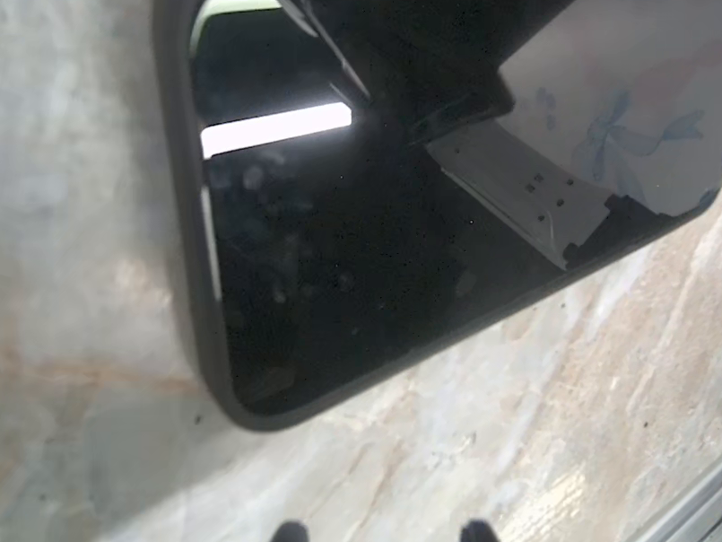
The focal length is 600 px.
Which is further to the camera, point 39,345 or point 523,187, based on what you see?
point 523,187

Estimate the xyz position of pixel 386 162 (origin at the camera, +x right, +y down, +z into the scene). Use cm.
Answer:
(0.4, -1.6, 9.3)

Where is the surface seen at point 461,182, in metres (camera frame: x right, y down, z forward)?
(0.018, -0.015, 0.104)

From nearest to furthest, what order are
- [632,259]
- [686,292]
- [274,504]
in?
[274,504]
[632,259]
[686,292]

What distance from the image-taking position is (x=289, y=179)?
0.084 meters

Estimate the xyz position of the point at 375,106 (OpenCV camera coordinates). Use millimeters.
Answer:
(2, -23, 87)

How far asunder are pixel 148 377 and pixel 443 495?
0.088 m

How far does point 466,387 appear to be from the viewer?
0.146 meters

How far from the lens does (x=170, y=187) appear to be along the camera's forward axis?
88 millimetres

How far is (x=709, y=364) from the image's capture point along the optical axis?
0.758 ft

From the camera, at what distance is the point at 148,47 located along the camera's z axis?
3.10 inches

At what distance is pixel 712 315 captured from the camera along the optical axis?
8.52 inches

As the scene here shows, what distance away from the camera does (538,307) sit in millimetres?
151

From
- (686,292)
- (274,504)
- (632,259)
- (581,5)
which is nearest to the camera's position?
(581,5)

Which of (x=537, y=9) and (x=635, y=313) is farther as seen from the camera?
(x=635, y=313)

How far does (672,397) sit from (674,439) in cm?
2.6

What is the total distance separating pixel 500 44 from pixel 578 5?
0.062 ft

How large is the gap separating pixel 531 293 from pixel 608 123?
0.037 m

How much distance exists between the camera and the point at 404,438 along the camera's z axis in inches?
5.47

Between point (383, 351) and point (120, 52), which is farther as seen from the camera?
point (383, 351)

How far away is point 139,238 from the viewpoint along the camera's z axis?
8.8 centimetres

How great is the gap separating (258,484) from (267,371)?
3.3 cm

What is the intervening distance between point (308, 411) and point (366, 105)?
1.94 inches
